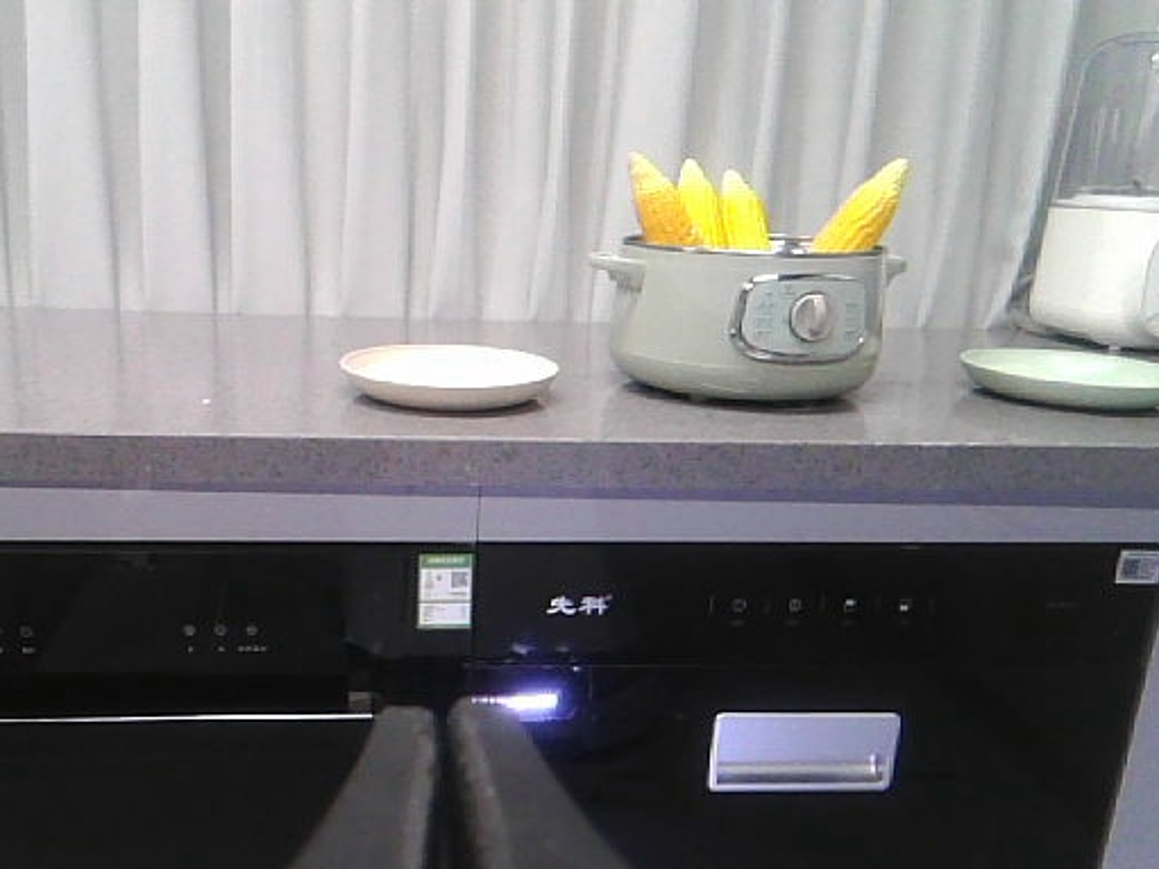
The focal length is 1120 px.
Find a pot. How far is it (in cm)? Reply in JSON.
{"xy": [779, 323], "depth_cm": 92.8}
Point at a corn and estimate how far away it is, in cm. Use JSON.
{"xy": [663, 216], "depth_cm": 98.5}
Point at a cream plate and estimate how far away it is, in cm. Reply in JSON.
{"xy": [1005, 364], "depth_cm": 112.8}
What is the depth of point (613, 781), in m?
0.96
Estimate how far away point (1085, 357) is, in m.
1.14
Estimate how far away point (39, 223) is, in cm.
139.1
